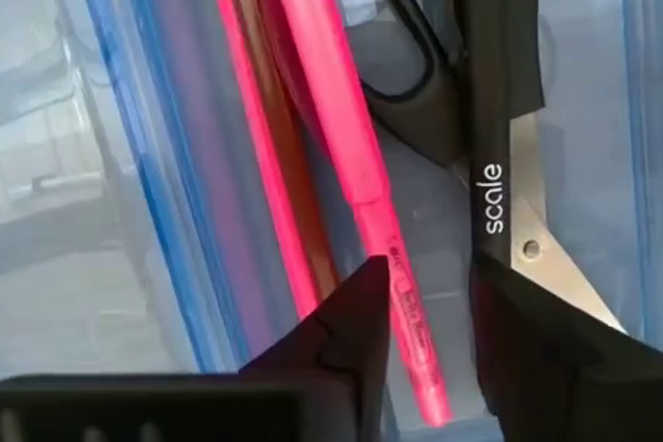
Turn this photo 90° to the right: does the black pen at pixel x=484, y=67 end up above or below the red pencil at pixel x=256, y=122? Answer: below
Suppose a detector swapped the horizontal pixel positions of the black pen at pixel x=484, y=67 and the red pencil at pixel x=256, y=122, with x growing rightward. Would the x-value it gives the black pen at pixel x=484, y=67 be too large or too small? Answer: too small
